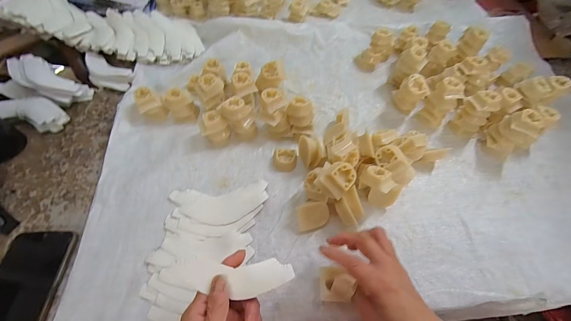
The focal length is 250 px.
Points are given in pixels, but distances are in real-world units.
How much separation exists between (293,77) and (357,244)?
37.3cm

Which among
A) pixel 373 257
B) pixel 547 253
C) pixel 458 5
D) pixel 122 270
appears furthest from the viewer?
pixel 458 5

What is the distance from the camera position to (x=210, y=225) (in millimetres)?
360

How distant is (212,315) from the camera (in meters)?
0.23

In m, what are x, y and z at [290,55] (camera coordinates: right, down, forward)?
(0.012, -0.236, 0.571)

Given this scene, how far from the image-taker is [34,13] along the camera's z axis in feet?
1.60

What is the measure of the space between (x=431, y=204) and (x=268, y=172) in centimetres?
26.0

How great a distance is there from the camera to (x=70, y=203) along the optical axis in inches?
14.85

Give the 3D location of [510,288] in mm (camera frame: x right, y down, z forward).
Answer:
(298, 169, 337)

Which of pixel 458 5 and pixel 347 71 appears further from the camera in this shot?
pixel 458 5

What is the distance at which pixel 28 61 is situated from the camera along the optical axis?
46.6 centimetres

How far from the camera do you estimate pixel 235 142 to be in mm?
445

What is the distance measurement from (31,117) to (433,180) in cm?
69.1

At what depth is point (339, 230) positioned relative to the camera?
14.45 inches

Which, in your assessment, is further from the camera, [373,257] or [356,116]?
[356,116]

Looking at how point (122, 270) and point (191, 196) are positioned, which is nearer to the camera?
point (122, 270)

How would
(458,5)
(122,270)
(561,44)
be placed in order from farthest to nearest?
(458,5), (561,44), (122,270)

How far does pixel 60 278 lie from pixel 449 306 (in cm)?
48.7

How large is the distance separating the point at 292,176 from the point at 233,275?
18.9 centimetres

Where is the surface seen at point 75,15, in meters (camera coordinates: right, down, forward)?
(-0.446, -0.308, 0.540)

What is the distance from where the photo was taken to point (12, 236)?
0.35 meters

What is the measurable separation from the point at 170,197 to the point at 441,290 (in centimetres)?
39.6

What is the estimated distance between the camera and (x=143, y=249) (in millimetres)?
341
